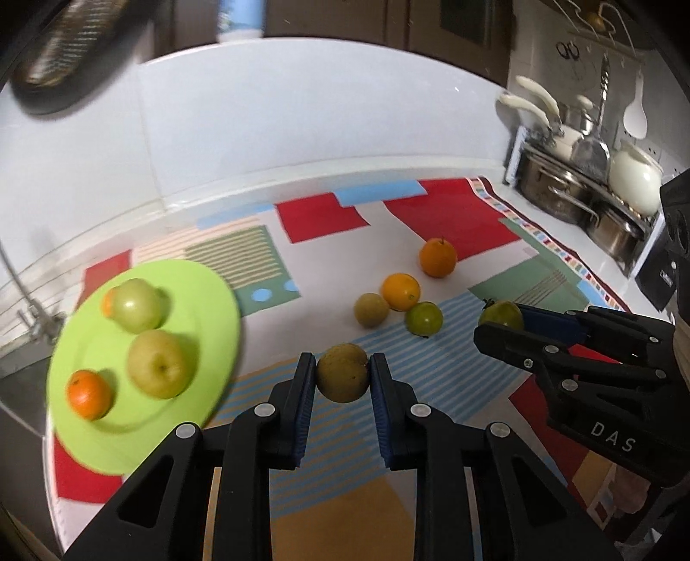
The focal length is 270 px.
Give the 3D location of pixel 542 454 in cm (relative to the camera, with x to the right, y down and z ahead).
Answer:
(15.0, 12.0, 12.8)

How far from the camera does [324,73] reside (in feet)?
0.84

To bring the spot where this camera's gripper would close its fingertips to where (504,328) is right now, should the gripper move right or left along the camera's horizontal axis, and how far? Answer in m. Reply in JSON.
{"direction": "right", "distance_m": 0.086}

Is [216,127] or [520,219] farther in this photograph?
[520,219]

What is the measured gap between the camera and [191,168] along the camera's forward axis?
270 millimetres

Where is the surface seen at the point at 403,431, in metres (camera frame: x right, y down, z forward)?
(0.019, 0.043, 0.073)

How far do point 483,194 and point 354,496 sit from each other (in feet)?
1.72

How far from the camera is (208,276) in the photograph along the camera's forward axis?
0.23m

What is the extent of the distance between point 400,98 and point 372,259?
10.89 inches

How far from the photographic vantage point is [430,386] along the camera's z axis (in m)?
0.18

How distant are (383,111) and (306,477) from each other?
17.47 inches

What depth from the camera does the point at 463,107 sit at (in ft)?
1.22

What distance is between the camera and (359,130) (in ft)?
1.11

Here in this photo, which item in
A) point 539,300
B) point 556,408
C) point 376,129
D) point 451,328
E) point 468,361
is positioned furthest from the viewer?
point 376,129

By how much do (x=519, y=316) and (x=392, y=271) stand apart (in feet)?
0.50

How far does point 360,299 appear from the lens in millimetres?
211

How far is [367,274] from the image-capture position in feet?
0.86

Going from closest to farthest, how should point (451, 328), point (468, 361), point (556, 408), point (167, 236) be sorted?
point (556, 408), point (468, 361), point (451, 328), point (167, 236)

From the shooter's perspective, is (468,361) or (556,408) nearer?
(556,408)

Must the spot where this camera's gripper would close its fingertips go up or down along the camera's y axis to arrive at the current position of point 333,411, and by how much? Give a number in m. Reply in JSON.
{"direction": "down", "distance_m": 0.043}

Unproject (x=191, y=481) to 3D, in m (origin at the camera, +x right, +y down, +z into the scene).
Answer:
(-0.040, 0.049, 0.048)

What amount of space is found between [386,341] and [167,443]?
6.80 inches

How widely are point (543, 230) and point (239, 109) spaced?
52.7 centimetres

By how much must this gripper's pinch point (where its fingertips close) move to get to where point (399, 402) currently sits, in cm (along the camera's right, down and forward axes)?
(2.0, 0.3, -4.5)

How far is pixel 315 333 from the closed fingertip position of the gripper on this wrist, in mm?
81

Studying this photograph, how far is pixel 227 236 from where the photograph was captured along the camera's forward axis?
0.965ft

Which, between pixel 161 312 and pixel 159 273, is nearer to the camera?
pixel 161 312
